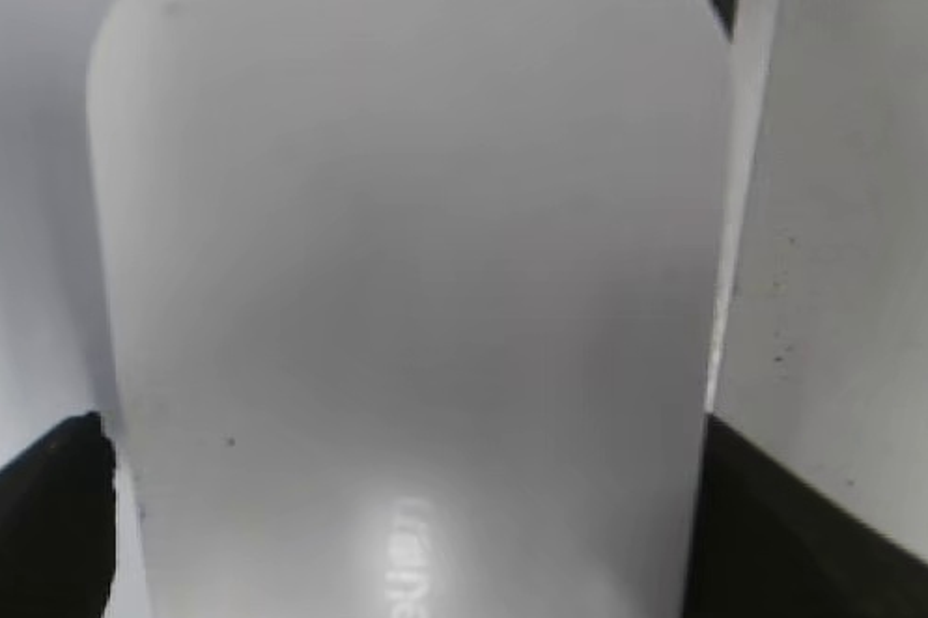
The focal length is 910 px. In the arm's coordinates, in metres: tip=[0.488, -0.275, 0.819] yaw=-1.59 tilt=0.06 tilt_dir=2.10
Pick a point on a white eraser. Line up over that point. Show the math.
White eraser: at (406, 333)
Spot straight below the gripper: (379, 471)
Gap right in the image ≈ 0.003 m
Gap up in the image ≈ 0.029 m
Image right, in the arm's axes = (cos(yaw), sin(yaw)) = (cos(-1.59), sin(-1.59)) = (-0.019, -1.000)
Image up, in the arm's axes = (-sin(yaw), cos(yaw)) = (1.000, -0.019)
Move = gap right × image right + gap up × image up = 0.003 × (-0.019, -1.000) + 0.029 × (1.000, -0.019) = (0.029, -0.004) m
Target = tip + move = (0.488, -0.275) + (0.029, -0.004) = (0.517, -0.279) m
Distance to move = √(0.029² + (-0.004)²) = 0.029 m
Already lined up (within 0.02 m)? 0.029 ≥ 0.02, so no
